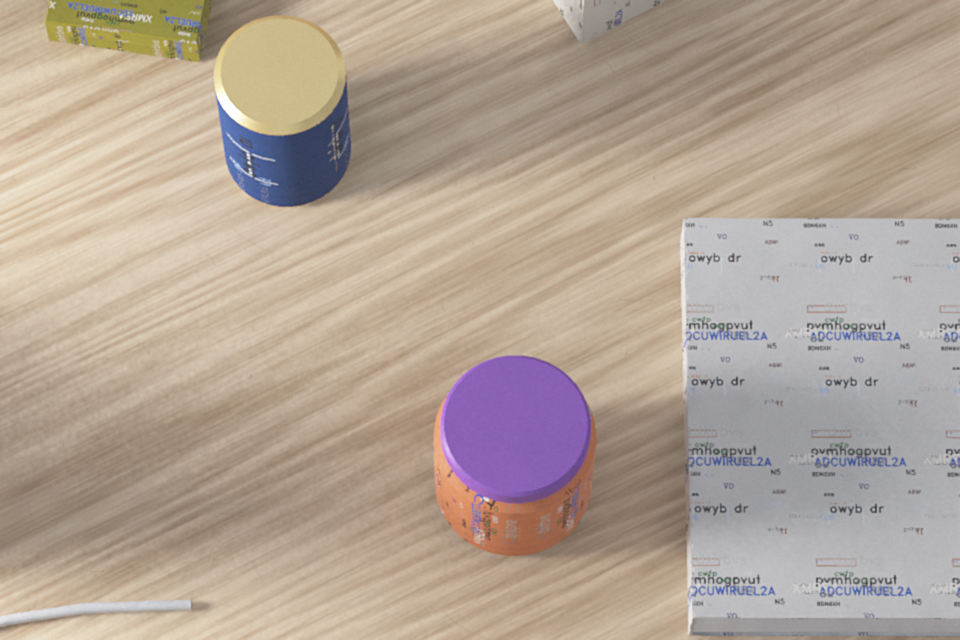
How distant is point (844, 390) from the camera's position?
200.8 cm

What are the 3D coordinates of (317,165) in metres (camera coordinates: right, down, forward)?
(-0.093, -0.088, 2.038)

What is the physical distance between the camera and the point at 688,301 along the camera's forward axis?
2027 mm

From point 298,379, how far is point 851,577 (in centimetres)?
33.6

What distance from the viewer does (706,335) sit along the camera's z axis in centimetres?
202.0

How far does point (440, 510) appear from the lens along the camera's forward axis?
201.7cm

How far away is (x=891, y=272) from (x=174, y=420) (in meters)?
0.417

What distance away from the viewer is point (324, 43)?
2.002 m

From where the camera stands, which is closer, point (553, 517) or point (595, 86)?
point (553, 517)

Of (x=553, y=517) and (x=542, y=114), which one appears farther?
(x=542, y=114)

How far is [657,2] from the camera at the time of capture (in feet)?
6.991

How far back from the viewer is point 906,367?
201.3cm

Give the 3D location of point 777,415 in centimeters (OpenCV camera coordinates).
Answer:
(16.7, 5.4, 200.2)

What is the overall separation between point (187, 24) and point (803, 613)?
0.504 m

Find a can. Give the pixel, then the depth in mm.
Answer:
[283,110], 1987 mm

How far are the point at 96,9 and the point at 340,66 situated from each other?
0.608ft

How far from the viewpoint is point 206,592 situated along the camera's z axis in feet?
6.557
